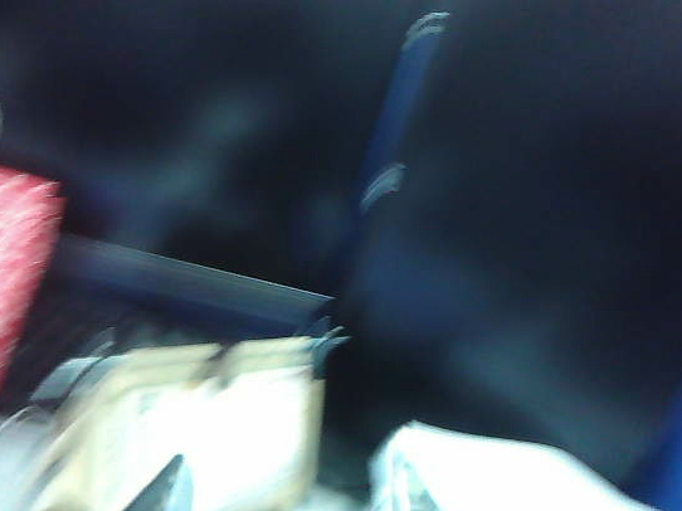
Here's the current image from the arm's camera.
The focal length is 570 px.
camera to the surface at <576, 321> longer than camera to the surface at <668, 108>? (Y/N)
Y.
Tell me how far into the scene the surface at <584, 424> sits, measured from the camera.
0.512 meters.
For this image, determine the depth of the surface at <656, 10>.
0.407 meters.
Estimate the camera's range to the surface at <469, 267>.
0.506 meters.
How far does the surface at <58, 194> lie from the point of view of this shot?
0.558 meters.
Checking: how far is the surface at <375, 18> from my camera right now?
0.511 meters.
